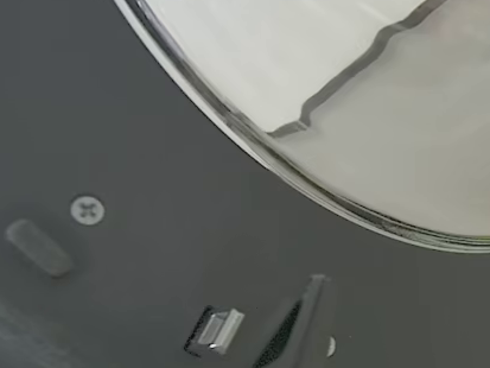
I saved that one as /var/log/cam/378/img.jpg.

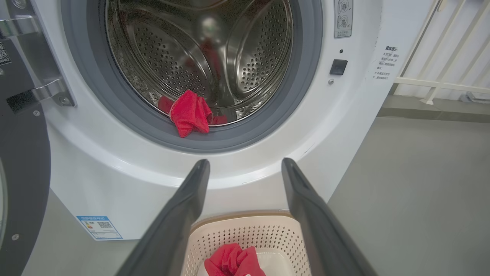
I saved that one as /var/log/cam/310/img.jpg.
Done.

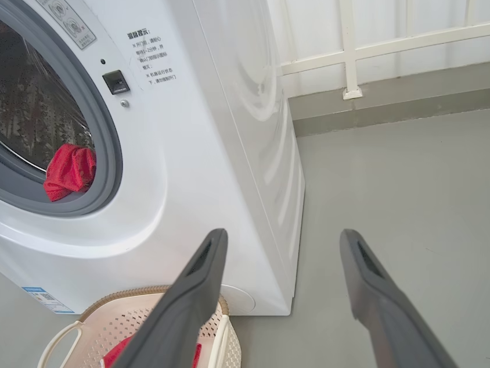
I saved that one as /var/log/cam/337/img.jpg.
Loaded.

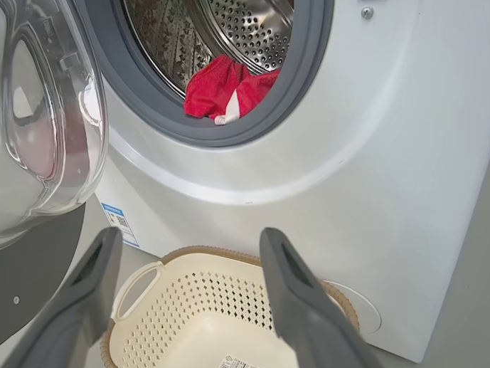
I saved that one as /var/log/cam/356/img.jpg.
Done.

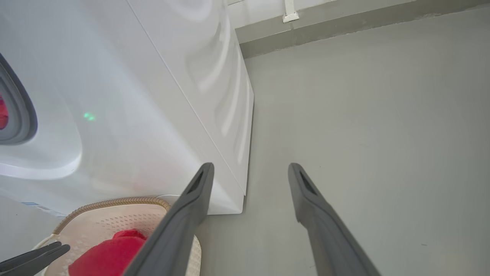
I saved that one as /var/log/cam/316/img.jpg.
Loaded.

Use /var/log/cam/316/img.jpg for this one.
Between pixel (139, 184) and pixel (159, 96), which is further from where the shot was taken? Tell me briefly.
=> Pixel (139, 184) is further away.
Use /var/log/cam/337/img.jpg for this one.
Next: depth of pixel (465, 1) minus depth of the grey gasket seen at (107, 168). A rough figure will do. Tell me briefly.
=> That's about 455 millimetres.
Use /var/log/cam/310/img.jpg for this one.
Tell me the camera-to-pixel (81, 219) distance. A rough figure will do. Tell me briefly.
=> Around 397 millimetres.
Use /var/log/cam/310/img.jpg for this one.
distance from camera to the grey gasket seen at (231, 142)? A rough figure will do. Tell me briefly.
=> Its depth is about 333 millimetres.
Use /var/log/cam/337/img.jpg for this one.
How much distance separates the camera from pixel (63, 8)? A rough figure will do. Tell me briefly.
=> I'd estimate 273 millimetres.
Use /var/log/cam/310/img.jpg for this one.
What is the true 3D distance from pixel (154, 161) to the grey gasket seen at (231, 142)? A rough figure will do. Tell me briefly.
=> Best guess: 144 millimetres.
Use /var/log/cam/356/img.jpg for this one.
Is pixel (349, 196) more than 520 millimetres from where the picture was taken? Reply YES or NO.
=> NO
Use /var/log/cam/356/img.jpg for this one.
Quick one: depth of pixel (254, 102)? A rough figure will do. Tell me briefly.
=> Looks like 437 millimetres.
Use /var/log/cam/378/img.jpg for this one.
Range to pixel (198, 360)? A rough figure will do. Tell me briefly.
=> 183 millimetres or so.
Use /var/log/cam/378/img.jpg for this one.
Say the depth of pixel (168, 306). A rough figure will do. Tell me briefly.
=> Roughly 184 millimetres.
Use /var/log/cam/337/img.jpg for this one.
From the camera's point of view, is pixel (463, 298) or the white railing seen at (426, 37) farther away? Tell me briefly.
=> That's the white railing seen at (426, 37).
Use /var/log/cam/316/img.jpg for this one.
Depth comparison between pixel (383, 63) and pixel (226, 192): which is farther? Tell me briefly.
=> Pixel (383, 63) is the farther one.
